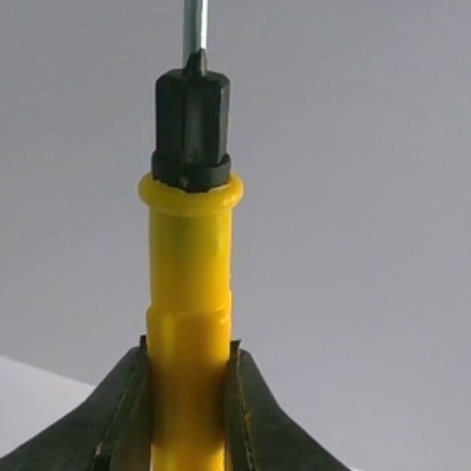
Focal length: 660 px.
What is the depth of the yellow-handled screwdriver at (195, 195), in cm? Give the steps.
Actual size ≈ 1.9 cm
Opposite edges: (141, 195), (242, 195)
Size in the image = 242 - 141 = 101 px
Distance = focal length * actual size / size in the image = 660 * 1.9 / 101 = 12.4 cm
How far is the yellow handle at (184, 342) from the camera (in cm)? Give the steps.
Actual size ≈ 1.6 cm
Opposite edges: (148, 342), (228, 342)
Size in the image = 228 - 148 = 80 px
Distance = focal length * actual size / size in the image = 660 * 1.6 / 80 = 13.2 cm
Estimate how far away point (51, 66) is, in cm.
65.4
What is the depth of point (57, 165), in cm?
70.9
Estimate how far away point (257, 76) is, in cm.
65.5
